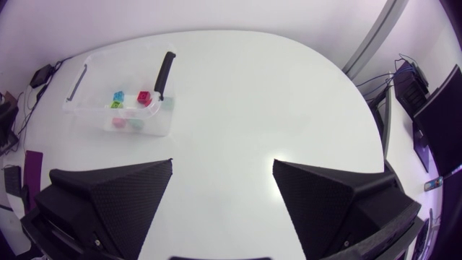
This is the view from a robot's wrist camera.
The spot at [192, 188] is 0 inches above the table.
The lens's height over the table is 16 inches.
